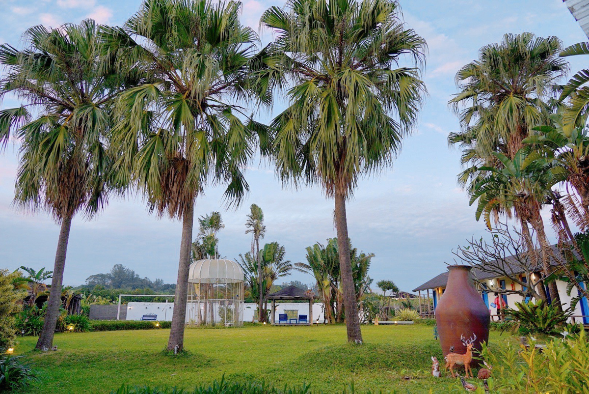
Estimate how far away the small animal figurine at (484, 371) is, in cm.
614.5
